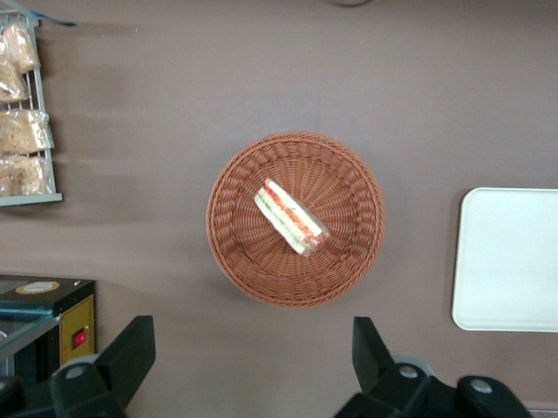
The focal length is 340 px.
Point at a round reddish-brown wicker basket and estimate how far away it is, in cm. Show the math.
Position in the image: (236, 234)
Edge pixels: (233, 282), (358, 156)
Span in pixels = sqrt((358 - 233)**2 + (282 - 156)**2) = 177 px
Actual span ~ 29.2 cm
Depth = focal length * actual span / span in pixels = 340 * 29.2 / 177 = 56.1 cm
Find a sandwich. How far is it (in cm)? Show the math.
Position in the image: (293, 217)
Edge pixels: (276, 230), (301, 205)
Span in pixels = sqrt((301 - 276)**2 + (230 - 205)**2) = 35 px
Actual span ~ 5.3 cm
Depth = focal length * actual span / span in pixels = 340 * 5.3 / 35 = 51.5 cm
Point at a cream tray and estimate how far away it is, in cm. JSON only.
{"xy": [511, 259], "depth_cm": 61.3}
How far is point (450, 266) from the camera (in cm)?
61.8
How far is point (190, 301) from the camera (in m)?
0.629
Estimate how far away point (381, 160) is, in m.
0.596
